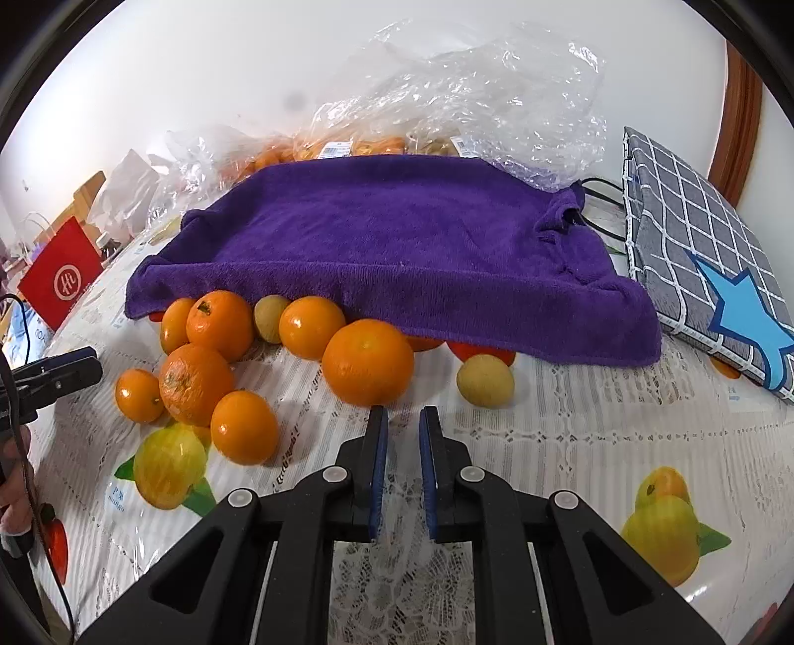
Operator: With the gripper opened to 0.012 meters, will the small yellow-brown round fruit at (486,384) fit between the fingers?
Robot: no
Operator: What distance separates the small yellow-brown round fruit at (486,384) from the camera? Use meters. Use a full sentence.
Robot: The z-distance from the camera to the small yellow-brown round fruit at (486,384) is 0.128 meters.
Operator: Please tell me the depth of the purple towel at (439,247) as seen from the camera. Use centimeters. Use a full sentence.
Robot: Relative to the camera, the purple towel at (439,247) sits at a depth of 21.2 centimeters.
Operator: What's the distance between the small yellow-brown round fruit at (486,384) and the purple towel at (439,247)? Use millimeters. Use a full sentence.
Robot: From the small yellow-brown round fruit at (486,384) to the purple towel at (439,247) it is 119 millimeters.
